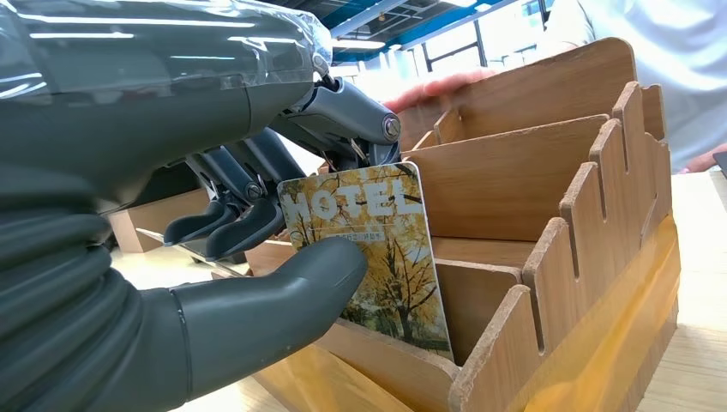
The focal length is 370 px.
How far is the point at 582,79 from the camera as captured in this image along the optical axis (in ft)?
0.681

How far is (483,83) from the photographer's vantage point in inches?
9.59

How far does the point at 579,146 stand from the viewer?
0.181m

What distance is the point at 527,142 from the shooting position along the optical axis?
19.4 cm

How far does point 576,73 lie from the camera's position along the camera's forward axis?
208 mm
